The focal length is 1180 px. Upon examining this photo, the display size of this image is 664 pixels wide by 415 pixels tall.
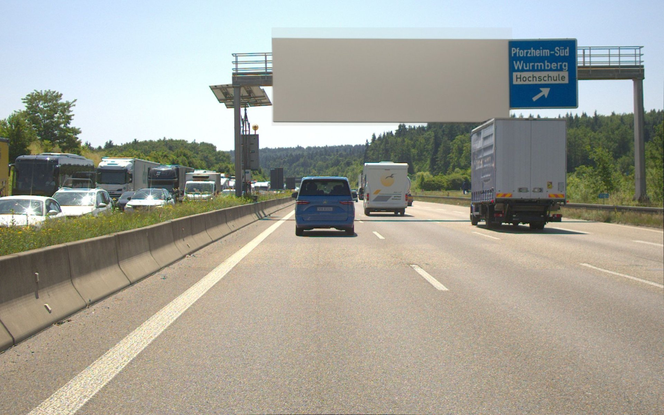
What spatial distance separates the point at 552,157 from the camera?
4059cm

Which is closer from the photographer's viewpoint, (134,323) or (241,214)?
(134,323)

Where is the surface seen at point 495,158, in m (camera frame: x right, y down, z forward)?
(6.19, -1.67, 44.20)

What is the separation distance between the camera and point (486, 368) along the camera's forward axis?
32.0ft

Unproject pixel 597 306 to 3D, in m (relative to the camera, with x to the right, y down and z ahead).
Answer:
(3.34, 1.28, 14.79)

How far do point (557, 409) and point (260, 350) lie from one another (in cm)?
357

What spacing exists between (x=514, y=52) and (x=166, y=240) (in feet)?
132

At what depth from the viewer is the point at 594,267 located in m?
21.6

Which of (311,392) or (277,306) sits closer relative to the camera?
(311,392)

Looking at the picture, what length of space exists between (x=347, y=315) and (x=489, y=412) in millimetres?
5814

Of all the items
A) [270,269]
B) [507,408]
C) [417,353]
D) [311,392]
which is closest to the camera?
[507,408]

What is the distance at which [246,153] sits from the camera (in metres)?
60.0

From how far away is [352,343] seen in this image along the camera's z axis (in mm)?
11191

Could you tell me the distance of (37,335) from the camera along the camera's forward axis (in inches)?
459

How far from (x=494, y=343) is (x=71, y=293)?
17.1ft

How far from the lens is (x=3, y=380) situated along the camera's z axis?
362 inches

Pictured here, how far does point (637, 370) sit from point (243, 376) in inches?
126

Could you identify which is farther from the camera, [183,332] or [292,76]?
[292,76]

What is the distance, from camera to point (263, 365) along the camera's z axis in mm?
9881

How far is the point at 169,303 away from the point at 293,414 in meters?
7.40

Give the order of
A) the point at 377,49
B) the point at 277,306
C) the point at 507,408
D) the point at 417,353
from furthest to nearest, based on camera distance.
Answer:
1. the point at 377,49
2. the point at 277,306
3. the point at 417,353
4. the point at 507,408

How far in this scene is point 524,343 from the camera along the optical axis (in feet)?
36.8

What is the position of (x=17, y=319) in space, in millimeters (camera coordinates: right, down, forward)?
(-2973, 1093, 11271)
